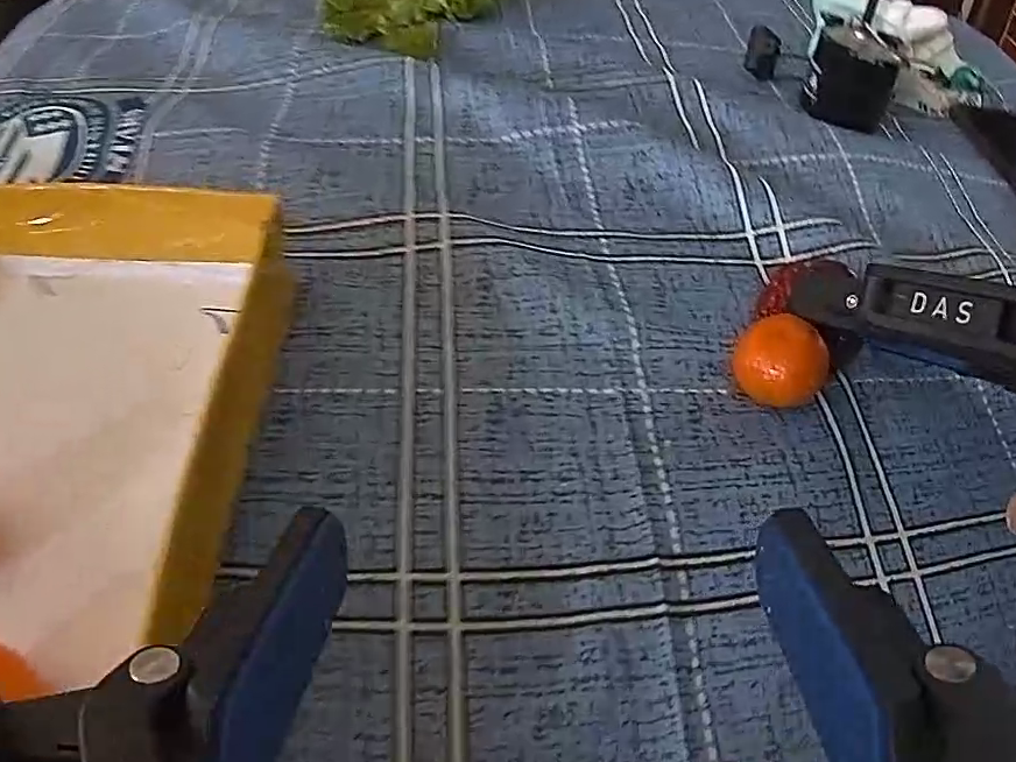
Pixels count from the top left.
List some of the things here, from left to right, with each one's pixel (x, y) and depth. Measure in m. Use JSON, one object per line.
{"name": "small black object", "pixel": [764, 47], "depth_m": 0.428}
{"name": "small black object", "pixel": [849, 82], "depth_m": 0.396}

